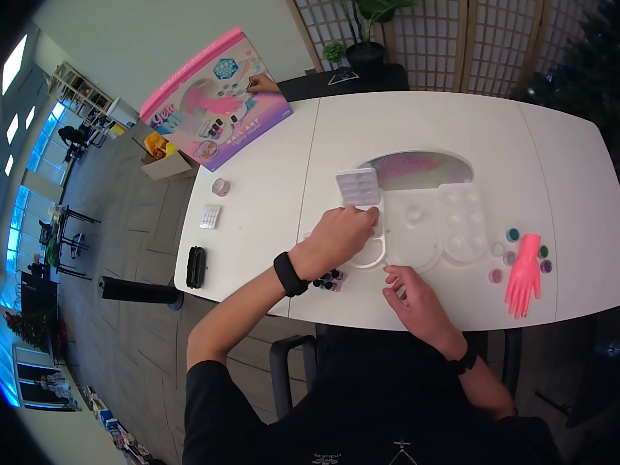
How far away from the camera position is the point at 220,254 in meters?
0.599

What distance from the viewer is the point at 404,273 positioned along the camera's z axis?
35.4 centimetres

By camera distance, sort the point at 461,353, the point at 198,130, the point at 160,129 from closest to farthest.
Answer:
the point at 461,353 < the point at 160,129 < the point at 198,130

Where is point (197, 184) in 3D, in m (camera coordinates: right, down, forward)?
(-0.371, -0.153, 0.710)

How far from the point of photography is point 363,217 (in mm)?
357

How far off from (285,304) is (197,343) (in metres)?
0.224

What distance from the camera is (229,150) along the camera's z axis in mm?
658

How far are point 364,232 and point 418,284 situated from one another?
0.393ft

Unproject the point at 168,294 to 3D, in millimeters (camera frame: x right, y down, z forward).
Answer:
(-1140, 494, 1626)

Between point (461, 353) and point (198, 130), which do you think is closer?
point (461, 353)

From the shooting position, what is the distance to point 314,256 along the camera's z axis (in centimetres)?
33.0

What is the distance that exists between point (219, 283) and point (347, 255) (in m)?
0.383

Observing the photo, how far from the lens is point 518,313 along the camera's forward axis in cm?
31.7

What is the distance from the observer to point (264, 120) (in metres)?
0.627

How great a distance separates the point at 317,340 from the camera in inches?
26.69

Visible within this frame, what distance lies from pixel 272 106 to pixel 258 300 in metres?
0.525

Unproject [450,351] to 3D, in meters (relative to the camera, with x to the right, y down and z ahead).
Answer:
(0.219, 0.193, 0.295)

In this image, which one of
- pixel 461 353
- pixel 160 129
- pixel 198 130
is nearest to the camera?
pixel 461 353

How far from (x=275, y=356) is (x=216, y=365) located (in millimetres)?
242

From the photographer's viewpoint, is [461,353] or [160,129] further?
[160,129]

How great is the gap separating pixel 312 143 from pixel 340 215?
1.021 feet

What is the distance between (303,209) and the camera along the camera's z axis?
0.549 meters
